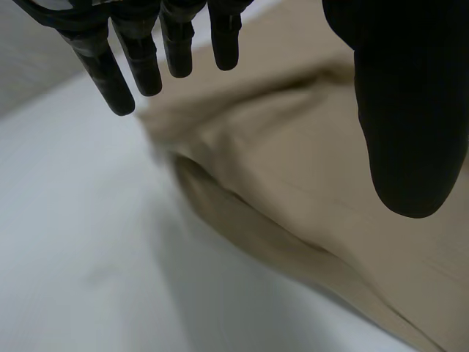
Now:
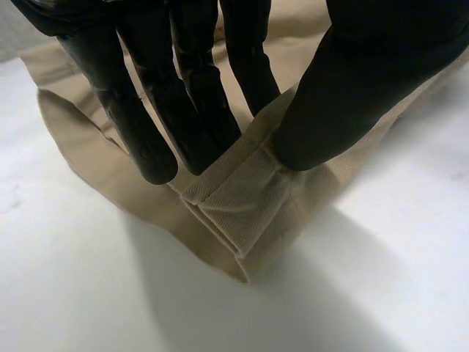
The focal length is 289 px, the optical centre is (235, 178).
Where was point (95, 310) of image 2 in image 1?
out of view
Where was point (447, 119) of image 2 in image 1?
out of view
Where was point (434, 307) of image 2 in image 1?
out of view
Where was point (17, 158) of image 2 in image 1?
[129, 203]
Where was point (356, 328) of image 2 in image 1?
out of view
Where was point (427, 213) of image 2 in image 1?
out of view
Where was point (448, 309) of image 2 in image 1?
out of view
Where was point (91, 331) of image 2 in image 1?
out of view
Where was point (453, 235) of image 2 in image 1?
out of view
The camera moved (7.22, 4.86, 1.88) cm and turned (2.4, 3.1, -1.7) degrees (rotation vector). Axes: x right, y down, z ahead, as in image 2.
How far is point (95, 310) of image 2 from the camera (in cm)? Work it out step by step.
Same point in image 1: out of view, so can't triangulate
Depth by eye ≈ 12.9 cm
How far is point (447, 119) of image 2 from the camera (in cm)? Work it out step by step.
Same point in image 1: out of view, so can't triangulate
Depth by eye ≈ 18.4 cm
